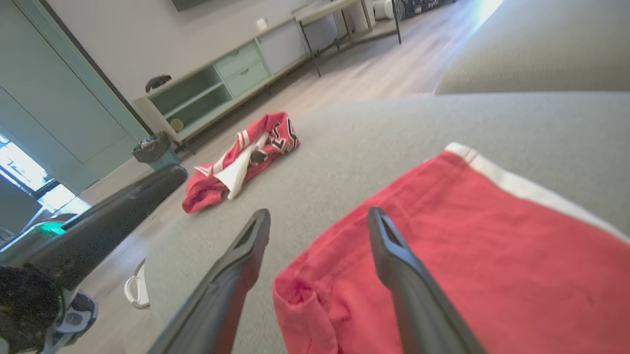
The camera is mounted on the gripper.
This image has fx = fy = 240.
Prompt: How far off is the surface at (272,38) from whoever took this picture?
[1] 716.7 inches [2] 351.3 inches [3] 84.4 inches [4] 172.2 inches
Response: 3

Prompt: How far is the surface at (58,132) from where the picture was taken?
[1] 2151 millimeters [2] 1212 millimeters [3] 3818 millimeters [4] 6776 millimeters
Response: 1

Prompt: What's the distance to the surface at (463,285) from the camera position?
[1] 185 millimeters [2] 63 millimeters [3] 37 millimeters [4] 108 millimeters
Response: 4

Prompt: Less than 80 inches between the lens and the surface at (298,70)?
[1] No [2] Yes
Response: 1

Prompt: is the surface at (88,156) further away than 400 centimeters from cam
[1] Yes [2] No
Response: 2

